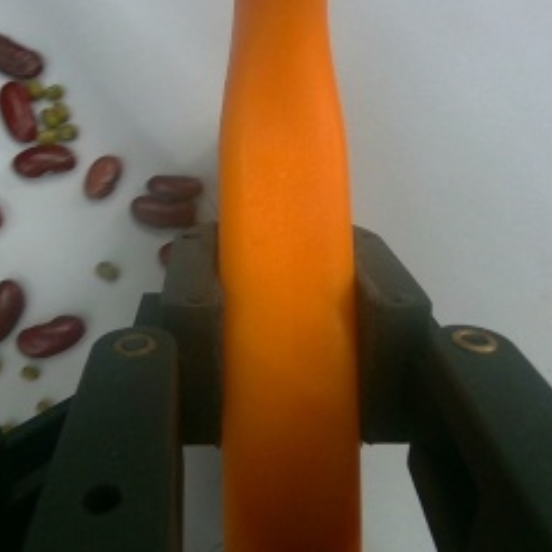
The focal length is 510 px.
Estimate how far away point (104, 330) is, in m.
0.135
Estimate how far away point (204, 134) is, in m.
0.149
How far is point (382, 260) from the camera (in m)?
0.090
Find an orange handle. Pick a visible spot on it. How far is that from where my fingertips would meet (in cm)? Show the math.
Where the fingertips would meet: pixel (275, 310), depth ≈ 11.2 cm
Orange handle: pixel (286, 223), depth ≈ 8.0 cm
Forward = object depth − fingertip depth = 8.0 − 11.2 = -3.2 cm
Right of the fingertips ≈ -0.1 cm
Down from the fingertips ≈ -1.6 cm
Total distance = √(forward² + right² + down²) = √((-3.2)² + (-0.1)² + (-1.6)²) = 3.6 cm
